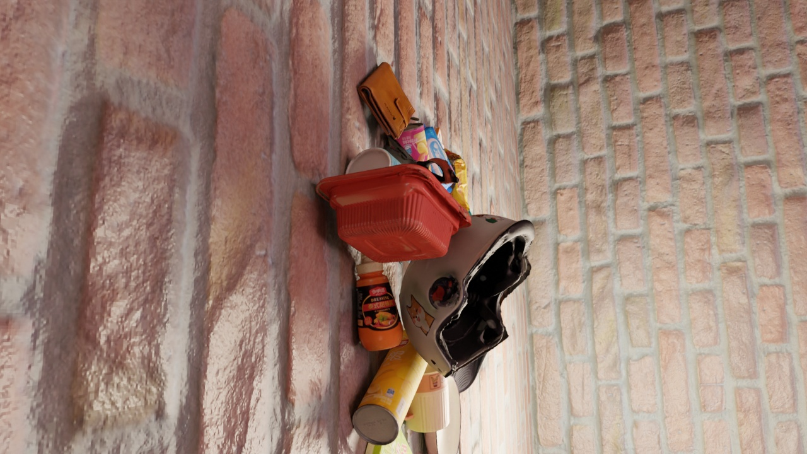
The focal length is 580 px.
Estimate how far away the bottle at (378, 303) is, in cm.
86.0
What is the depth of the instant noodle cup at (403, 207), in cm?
77.4
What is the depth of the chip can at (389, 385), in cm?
90.1
